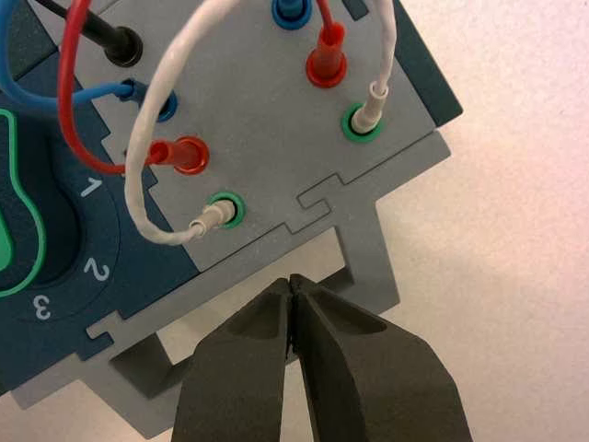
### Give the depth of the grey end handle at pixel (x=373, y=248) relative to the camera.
14.1 cm

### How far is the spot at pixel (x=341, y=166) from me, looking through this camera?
13.7 cm

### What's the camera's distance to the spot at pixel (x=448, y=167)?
22.1 cm

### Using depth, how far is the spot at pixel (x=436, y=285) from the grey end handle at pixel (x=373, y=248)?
10.6 cm

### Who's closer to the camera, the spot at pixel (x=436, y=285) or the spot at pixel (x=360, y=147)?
The spot at pixel (x=360, y=147)

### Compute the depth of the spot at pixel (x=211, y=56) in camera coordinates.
13.5 cm

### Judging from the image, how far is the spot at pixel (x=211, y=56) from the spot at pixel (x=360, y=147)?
6.1 cm

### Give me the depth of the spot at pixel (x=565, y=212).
22.1 cm

